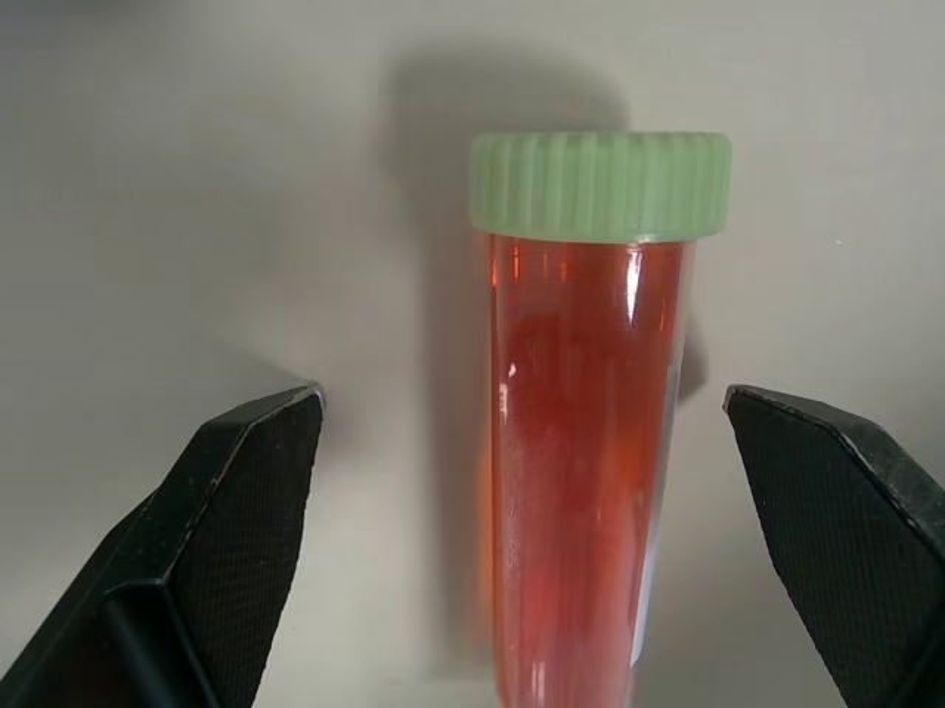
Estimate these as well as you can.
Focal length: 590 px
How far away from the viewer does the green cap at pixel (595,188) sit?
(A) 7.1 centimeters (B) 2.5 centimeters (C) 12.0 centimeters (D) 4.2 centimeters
A
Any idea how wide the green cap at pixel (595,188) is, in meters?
0.013 meters.
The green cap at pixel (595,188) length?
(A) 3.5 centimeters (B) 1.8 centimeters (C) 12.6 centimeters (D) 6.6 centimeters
A
